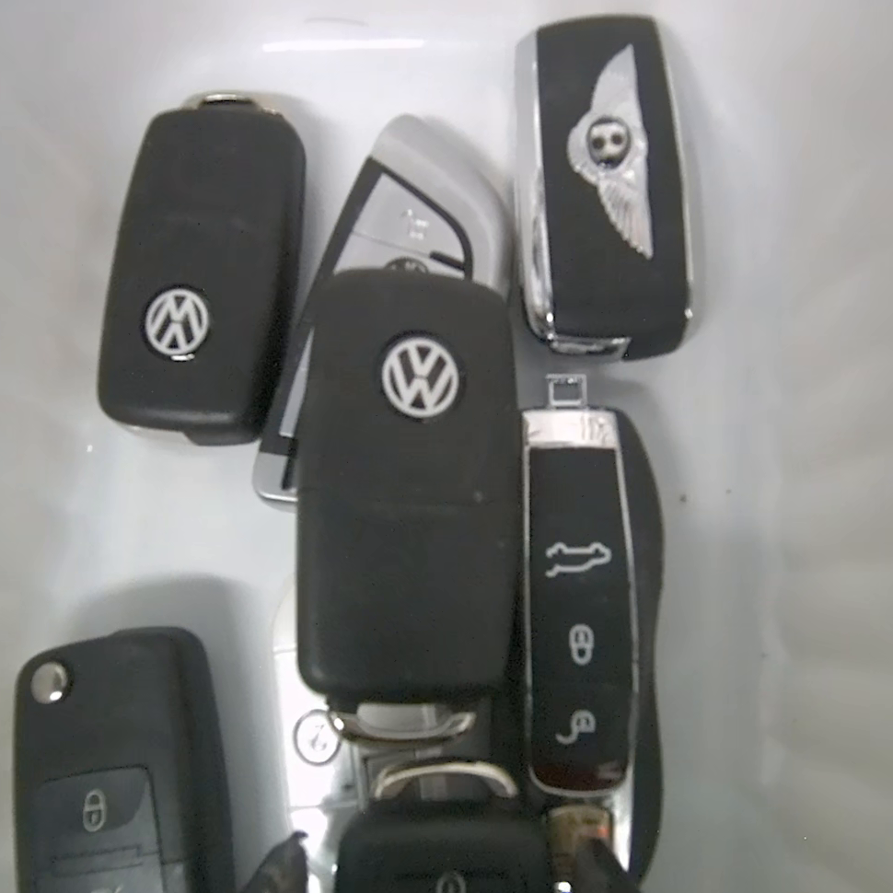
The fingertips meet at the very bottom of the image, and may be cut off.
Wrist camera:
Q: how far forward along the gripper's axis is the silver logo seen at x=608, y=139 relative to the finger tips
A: The silver logo seen at x=608, y=139: 67 mm.
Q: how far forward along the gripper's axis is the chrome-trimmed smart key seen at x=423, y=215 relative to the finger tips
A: The chrome-trimmed smart key seen at x=423, y=215: 69 mm.
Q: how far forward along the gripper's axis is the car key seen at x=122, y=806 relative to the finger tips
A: The car key seen at x=122, y=806: 7 mm.
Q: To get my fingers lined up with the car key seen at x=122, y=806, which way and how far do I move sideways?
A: It's 53 mm to the left.
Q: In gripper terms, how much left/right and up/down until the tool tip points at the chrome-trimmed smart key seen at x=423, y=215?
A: 4 mm to the left and 80 mm up, roughly.
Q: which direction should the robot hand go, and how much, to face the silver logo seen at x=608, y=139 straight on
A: That's 30 mm to the right and 93 mm up.
